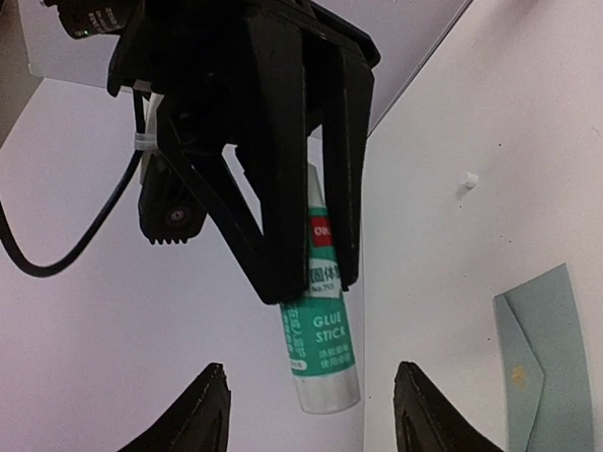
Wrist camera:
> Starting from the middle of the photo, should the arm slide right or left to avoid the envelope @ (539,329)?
Left
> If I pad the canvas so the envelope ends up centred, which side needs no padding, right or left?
Left
